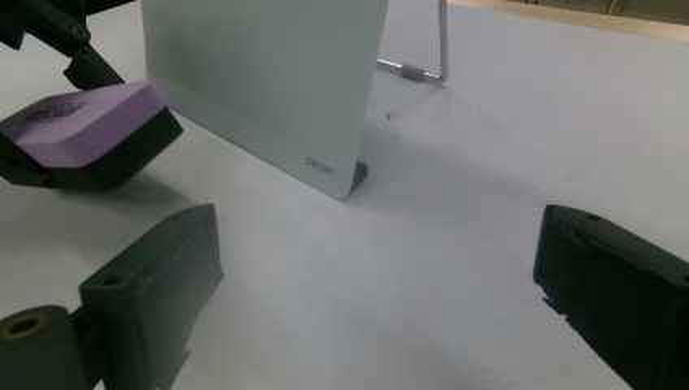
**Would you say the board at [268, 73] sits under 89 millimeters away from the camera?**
No.

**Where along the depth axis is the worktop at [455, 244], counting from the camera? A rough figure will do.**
About 169 millimeters.

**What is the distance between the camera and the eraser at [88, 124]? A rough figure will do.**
About 139 millimeters.

